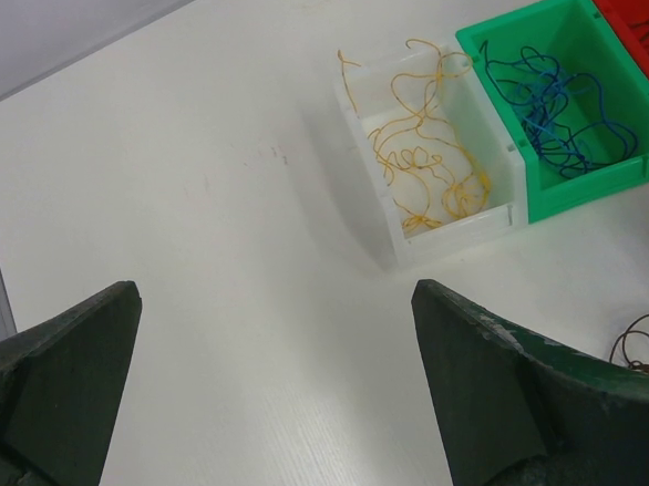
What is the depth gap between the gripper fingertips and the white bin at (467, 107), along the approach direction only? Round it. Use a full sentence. The forward offset of the white bin at (467, 107) from the gripper's fingertips along the gripper's axis is 0.28 m.
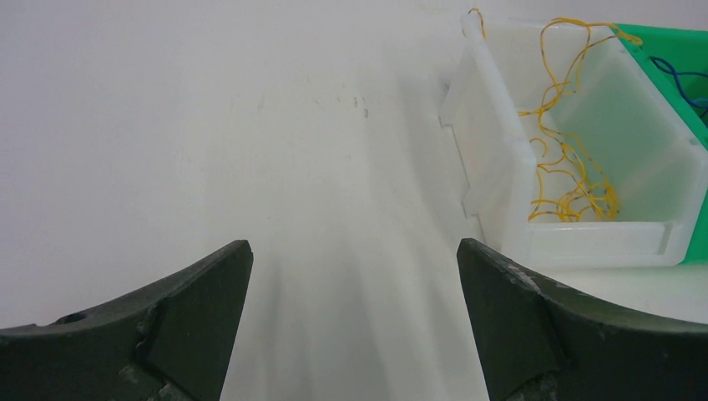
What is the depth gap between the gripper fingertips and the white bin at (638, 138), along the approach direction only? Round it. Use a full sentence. The forward offset of the white bin at (638, 138) from the gripper's fingertips along the gripper's axis is 0.10 m.
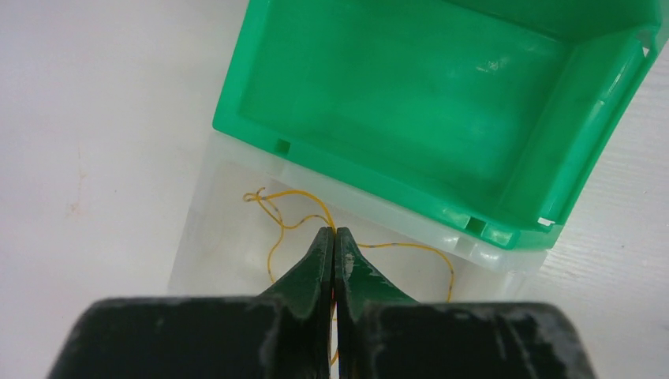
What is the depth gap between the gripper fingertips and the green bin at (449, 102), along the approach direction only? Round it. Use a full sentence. The forward offset of the green bin at (449, 102) from the gripper's fingertips along the gripper's axis is 0.09 m.
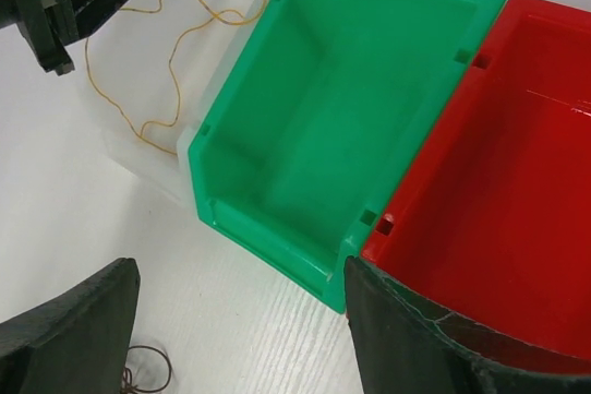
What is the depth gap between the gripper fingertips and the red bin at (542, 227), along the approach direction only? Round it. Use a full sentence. The forward offset of the red bin at (542, 227) from the gripper's fingertips along the gripper's axis is 0.08 m.
